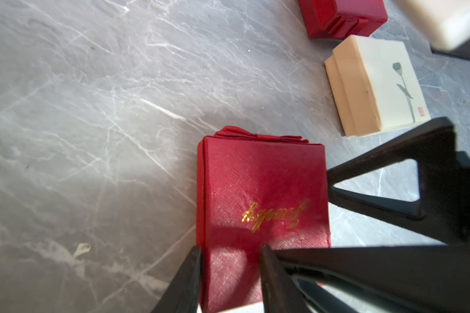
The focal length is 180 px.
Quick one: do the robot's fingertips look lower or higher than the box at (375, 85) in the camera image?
lower
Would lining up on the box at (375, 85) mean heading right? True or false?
true
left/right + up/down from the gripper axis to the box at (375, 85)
right by 13.0 cm, up by 6.8 cm
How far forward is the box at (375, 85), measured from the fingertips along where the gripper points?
10.7 cm
